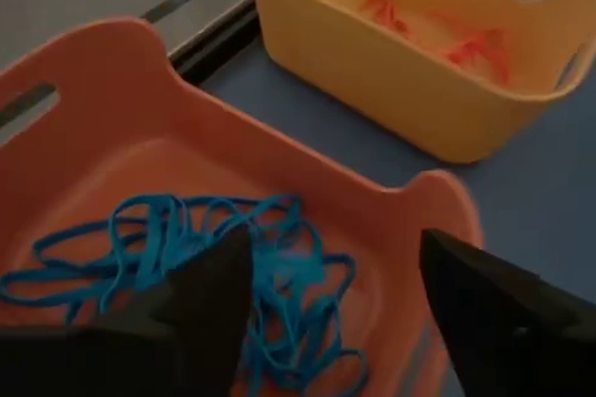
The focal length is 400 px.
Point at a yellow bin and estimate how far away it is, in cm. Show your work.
Pixel: (456, 113)
Endpoints: (265, 40), (586, 72)
Span in pixels = √((586 − 265)² + (72 − 40)²) = 323 px
Physical span ≈ 19.1 cm
Depth = focal length × physical span / span in pixels = 400 × 19.1 / 323 = 23.7 cm
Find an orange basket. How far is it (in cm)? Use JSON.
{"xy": [134, 137], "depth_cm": 23.9}
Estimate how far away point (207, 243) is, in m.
0.199
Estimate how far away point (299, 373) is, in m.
0.180
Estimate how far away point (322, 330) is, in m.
0.192
